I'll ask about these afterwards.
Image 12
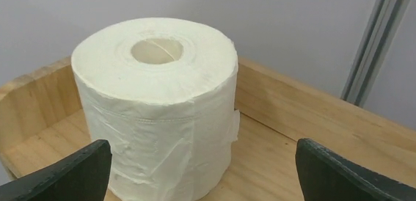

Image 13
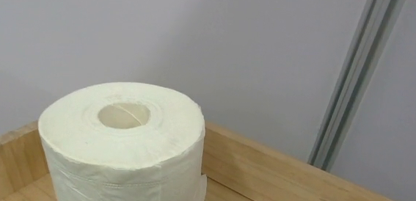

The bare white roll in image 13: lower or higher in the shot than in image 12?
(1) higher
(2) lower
(2)
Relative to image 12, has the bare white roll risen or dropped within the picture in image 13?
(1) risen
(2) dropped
(2)
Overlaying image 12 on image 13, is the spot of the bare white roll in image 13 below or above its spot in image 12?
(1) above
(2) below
(2)
